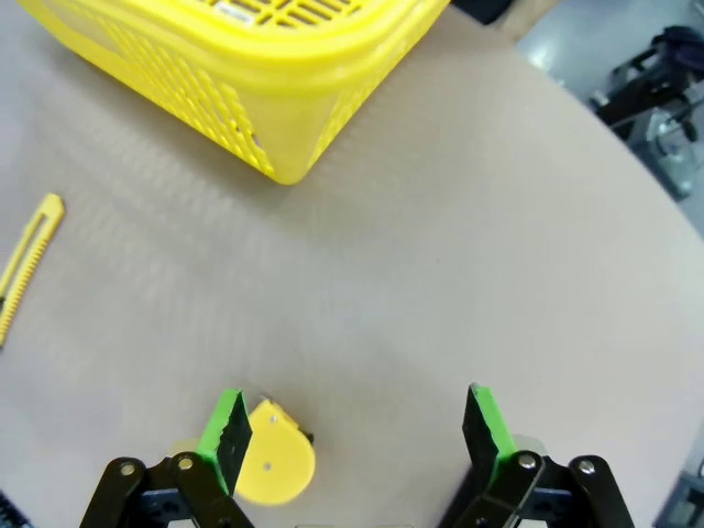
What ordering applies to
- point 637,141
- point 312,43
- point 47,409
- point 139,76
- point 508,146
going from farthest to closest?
1. point 637,141
2. point 508,146
3. point 47,409
4. point 139,76
5. point 312,43

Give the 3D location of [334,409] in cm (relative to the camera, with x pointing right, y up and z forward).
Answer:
(-1.2, -8.8, 25.4)

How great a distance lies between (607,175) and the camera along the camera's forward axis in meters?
0.31

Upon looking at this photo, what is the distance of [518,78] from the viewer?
30.7 centimetres

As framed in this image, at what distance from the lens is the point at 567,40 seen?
4.946 feet

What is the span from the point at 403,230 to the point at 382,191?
0.03m

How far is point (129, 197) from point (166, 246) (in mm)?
49

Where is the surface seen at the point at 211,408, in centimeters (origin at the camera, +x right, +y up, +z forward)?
(-9.3, -8.7, 24.3)

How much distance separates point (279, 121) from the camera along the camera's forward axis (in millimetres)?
140

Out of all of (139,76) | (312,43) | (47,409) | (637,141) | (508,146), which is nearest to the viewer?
(312,43)

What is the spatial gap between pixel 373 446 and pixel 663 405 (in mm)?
291

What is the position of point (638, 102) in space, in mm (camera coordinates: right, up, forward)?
(1150, 696, 1210)

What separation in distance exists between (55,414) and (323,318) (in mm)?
217

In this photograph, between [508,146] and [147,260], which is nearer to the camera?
[147,260]

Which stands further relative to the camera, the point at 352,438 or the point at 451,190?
the point at 451,190

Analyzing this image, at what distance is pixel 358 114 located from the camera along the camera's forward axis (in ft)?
0.92

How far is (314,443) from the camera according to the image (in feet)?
0.82

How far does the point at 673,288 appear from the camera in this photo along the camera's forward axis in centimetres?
30.7

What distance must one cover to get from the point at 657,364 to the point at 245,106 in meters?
0.39

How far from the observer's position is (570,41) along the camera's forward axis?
4.950 feet

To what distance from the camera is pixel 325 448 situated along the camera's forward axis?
0.25 m

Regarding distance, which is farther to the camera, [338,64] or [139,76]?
[139,76]

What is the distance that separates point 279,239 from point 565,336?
0.748 ft
